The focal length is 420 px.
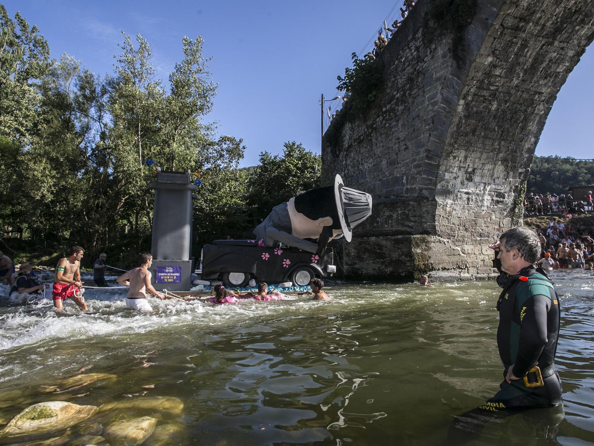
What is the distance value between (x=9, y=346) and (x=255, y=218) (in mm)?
17295

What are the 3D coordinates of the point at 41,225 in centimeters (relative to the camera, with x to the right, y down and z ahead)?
(-1295, 10, 2162)

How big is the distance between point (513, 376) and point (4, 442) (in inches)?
106

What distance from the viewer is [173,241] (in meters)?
8.64

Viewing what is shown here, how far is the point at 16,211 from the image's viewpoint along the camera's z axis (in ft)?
70.9

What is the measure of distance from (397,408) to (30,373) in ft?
9.46

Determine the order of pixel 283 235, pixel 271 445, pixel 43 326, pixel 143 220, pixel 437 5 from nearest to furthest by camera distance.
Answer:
1. pixel 271 445
2. pixel 43 326
3. pixel 283 235
4. pixel 437 5
5. pixel 143 220

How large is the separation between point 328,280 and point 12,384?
9700mm

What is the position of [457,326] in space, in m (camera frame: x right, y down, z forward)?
(1.88, 1.21, 4.82)

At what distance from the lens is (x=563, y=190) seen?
53504 mm

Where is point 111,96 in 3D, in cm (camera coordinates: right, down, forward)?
(-910, -620, 2076)

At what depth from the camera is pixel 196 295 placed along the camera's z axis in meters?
8.10

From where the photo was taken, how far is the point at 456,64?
32.4ft

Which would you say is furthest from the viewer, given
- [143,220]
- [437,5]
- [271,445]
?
[143,220]

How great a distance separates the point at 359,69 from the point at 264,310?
899 centimetres

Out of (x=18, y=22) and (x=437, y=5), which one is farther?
(x=18, y=22)

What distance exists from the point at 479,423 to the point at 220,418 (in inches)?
56.5

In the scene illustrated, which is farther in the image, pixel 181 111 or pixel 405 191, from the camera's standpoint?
pixel 181 111

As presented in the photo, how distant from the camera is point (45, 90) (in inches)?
832

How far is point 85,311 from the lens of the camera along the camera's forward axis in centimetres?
669

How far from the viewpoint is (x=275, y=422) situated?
91.6 inches

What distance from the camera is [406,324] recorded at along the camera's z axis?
5.08 m

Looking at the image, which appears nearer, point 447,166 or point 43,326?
point 43,326
